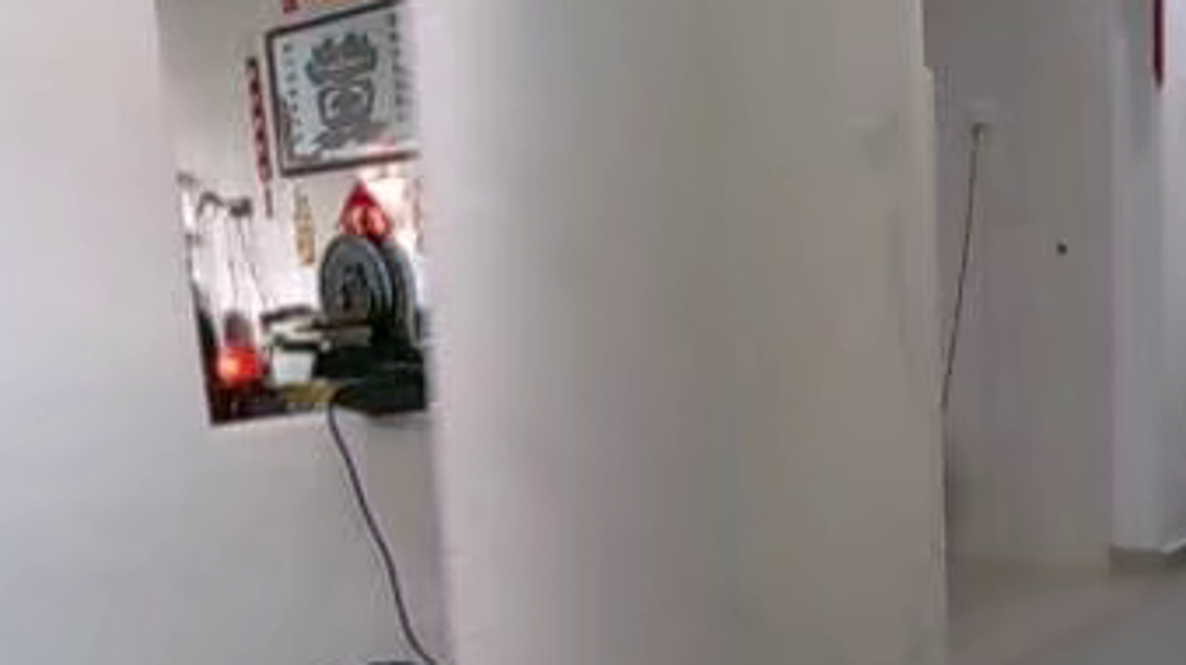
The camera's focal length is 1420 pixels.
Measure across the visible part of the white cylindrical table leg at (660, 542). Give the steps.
Real size ≈ 3.2 cm
Edges: (449, 553), (938, 528)
Apparent size = √((938 − 449)² + (553 − 528)²) = 490 px
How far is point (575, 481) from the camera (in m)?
0.08
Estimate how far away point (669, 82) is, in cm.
8.1
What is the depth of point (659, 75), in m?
0.08
